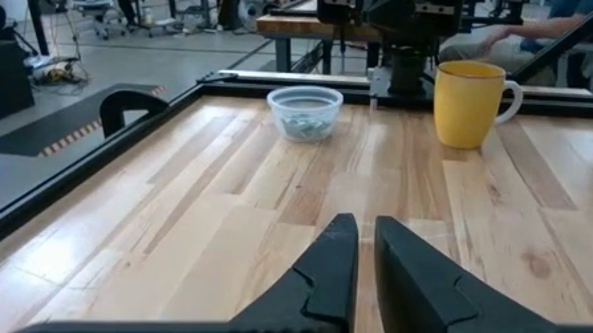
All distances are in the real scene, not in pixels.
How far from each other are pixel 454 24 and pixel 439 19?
19mm

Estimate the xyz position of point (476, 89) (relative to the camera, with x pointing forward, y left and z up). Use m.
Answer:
(0.515, -0.224, 0.095)

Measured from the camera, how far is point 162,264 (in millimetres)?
368

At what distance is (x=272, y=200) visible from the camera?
0.458 m

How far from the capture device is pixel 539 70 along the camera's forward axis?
694 millimetres

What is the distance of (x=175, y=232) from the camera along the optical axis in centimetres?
41.0

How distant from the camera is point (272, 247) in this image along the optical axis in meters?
0.384

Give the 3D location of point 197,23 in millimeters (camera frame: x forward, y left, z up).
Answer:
(5013, 1131, 1645)

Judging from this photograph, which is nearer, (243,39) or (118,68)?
(118,68)

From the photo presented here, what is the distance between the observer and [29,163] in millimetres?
2513

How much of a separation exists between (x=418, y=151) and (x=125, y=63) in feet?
12.626

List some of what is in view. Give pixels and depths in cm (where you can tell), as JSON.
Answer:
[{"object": "table", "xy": [434, 234]}, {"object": "orange cup", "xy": [468, 104], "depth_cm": 52.6}]

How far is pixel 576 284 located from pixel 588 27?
0.500m

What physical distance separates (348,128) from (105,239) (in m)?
0.367

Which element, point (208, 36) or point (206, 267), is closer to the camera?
point (206, 267)

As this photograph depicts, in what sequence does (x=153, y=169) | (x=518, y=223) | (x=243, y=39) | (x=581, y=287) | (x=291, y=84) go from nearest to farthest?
(x=581, y=287), (x=518, y=223), (x=153, y=169), (x=291, y=84), (x=243, y=39)

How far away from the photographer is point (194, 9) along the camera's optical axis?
493.0 centimetres

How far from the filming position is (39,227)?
42.4 cm
